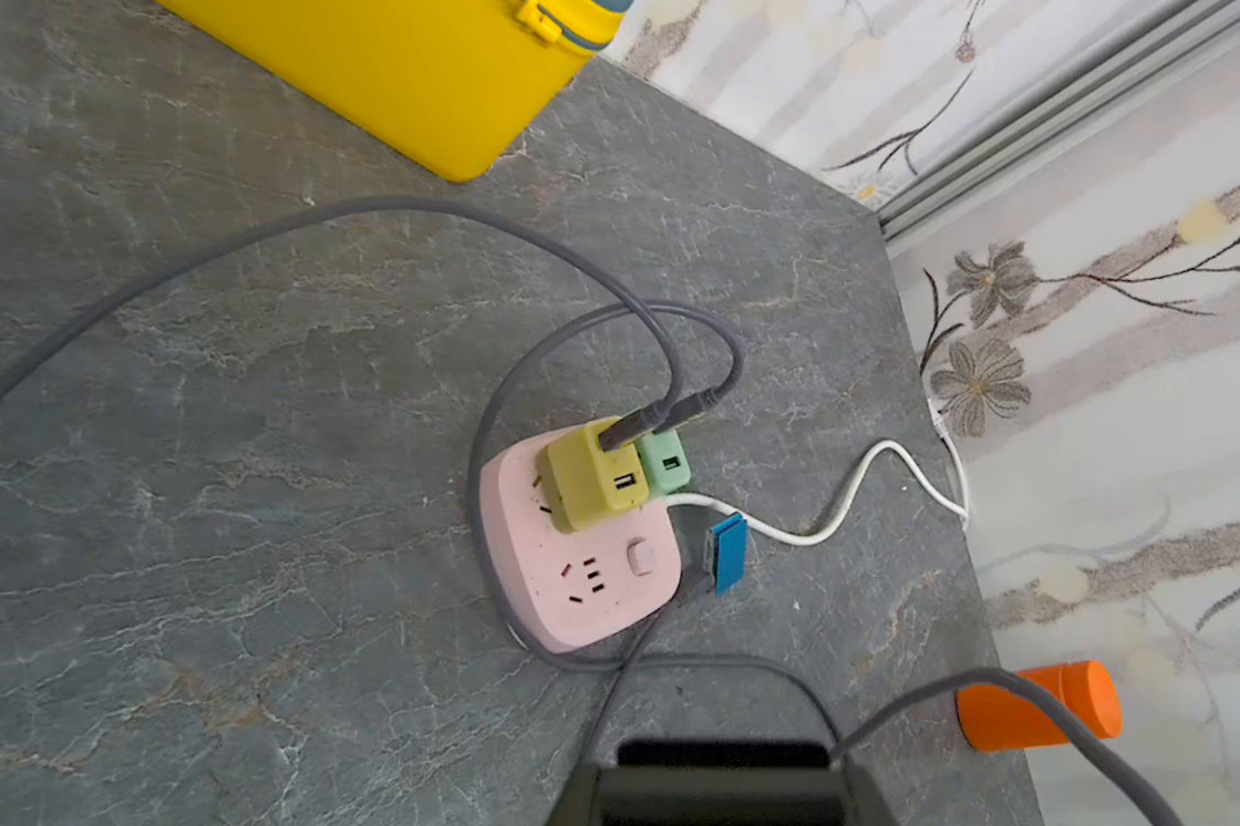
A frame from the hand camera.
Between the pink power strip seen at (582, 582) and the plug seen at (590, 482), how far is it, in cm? My estimate is 5.4 centimeters.
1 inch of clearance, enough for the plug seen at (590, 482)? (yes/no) No.
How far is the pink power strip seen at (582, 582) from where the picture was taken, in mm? I'd estimate 354 millimeters.
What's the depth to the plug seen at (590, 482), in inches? Estimated at 13.0 inches.
